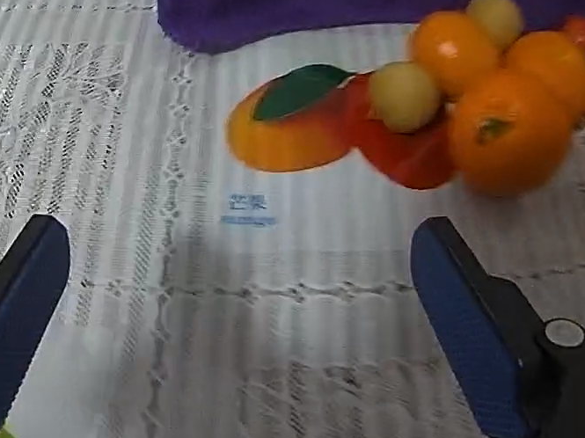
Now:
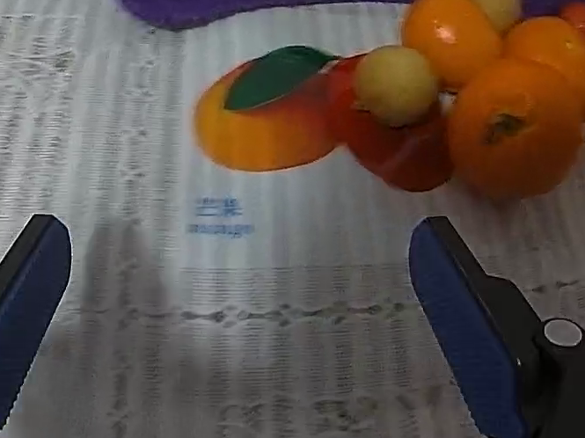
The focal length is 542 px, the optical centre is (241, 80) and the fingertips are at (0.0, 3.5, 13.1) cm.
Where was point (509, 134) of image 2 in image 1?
[497, 136]
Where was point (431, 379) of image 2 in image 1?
[431, 352]
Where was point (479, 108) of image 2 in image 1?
[472, 115]
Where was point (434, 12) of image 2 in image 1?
[435, 31]
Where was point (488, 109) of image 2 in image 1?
[478, 115]
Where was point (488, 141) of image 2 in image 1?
[479, 142]
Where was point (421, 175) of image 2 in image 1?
[427, 174]
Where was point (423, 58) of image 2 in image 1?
[427, 72]
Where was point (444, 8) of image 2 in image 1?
[445, 27]
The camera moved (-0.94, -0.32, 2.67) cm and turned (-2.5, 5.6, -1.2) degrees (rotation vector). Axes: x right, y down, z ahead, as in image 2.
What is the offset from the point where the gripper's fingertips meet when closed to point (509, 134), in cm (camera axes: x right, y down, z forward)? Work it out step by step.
In image 1: (497, 136)
Lens distortion: noticeable, but triangulation still works here
Without the rotation = (497, 136) rotated by (2.5, -5.6, 1.2) degrees = (433, 115)
Parallax in x = 433 − 509 = -76 px
Pixels from centre = 433 − 241 = 192 px
Depth = (focal length × move right − pixels from centre × move ahead) ÷ parallax = (542 × (-0.94) − 192 × 2.67) ÷ (-76) = (-509.48 − 512.64) ÷ (-76) = -1022.12 ÷ (-76) = 13.4 cm
Right of the camera ≈ 7.3 cm
Down from the camera ≈ 1.5 cm
From the fingertips = (right, down, depth) − fingertips = (7.3, 1.5, 13.4) − (0.0, 3.5, 13.1) = (7.3, -2.0, 0.3) cm
Between the fingers? no
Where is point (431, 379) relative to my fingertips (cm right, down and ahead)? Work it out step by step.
In image 1: (431, 352)
Lens distortion: noticeable, but triangulation still works here
Without the rotation = (431, 352) rotated by (2.5, -5.6, 1.2) degrees = (365, 319)
Parallax in x = 365 − 431 = -66 px
Pixels from centre = 365 − 241 = 124 px
Depth = (focal length × move right − pixels from centre × move ahead) ÷ parallax = (542 × (-0.94) − 124 × 2.67) ÷ (-66) = (-509.48 − 331.08) ÷ (-66) = -840.56 ÷ (-66) = 12.7 cm
Right of the camera ≈ 5.3 cm
Down from the camera ≈ 8.3 cm
From the fingertips = (right, down, depth) − fingertips = (5.3, 8.3, 12.7) − (0.0, 3.5, 13.1) = (5.3, 4.8, -0.4) cm
Between the fingers? no
